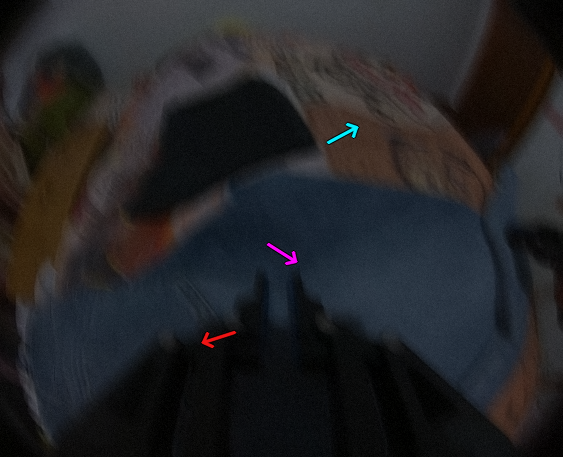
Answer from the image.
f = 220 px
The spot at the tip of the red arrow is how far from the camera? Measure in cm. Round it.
6 cm.

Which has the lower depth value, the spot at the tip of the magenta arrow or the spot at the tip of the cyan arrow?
The spot at the tip of the magenta arrow.

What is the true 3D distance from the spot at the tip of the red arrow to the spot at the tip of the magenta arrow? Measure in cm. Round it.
8 cm.

